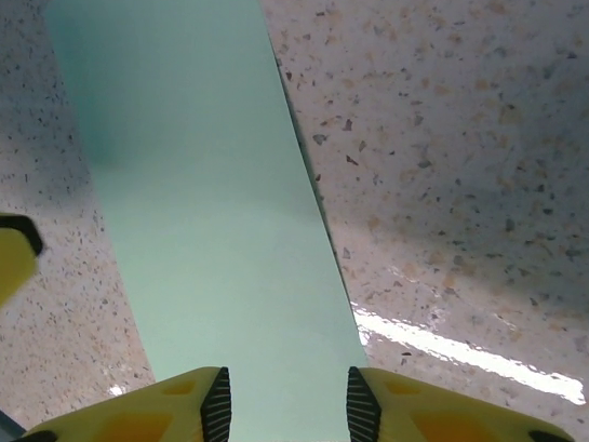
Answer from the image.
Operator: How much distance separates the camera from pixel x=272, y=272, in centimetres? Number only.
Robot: 14.8
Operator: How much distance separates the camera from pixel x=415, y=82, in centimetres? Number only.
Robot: 11.2
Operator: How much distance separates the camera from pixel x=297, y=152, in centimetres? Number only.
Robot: 13.3
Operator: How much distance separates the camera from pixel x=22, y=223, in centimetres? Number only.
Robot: 15.1
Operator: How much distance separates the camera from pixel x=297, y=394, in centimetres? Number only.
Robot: 15.5
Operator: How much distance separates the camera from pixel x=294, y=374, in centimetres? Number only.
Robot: 15.4
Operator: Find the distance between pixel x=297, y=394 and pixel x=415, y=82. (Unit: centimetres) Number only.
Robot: 11.4
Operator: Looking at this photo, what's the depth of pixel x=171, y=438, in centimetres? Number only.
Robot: 5.9
